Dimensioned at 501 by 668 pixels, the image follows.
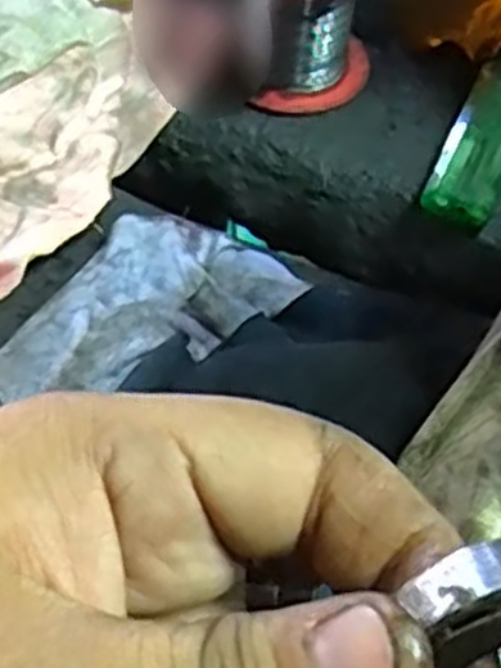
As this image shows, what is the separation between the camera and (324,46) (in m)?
0.328

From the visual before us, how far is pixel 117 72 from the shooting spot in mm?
328

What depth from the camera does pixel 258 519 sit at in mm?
127

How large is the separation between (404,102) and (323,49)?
3.4 cm

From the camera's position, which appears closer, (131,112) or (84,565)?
(84,565)

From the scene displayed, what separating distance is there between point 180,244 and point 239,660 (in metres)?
0.193

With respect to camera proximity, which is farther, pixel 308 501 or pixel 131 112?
pixel 131 112

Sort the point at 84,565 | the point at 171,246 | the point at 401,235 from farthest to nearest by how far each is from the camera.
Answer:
the point at 401,235 → the point at 171,246 → the point at 84,565

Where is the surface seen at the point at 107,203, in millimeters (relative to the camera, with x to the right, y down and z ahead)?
(-44, -40, 294)

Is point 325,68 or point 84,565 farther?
point 325,68

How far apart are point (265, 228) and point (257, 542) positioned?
0.690ft

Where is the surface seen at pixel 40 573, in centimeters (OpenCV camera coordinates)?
(-2.6, 2.9, 11.4)

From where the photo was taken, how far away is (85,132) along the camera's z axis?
1.019ft

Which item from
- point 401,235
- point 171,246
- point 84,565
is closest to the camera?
point 84,565

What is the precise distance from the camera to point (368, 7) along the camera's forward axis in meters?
0.347

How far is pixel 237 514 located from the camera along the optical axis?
0.412 feet

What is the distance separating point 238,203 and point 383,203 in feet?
0.165

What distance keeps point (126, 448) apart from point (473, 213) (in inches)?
8.01

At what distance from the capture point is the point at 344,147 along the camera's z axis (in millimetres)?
324

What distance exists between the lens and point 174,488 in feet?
0.401

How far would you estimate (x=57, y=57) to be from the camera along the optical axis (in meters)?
0.318

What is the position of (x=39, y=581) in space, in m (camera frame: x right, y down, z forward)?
(-0.026, 0.030, 0.113)

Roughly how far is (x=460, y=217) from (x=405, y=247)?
2.0 centimetres
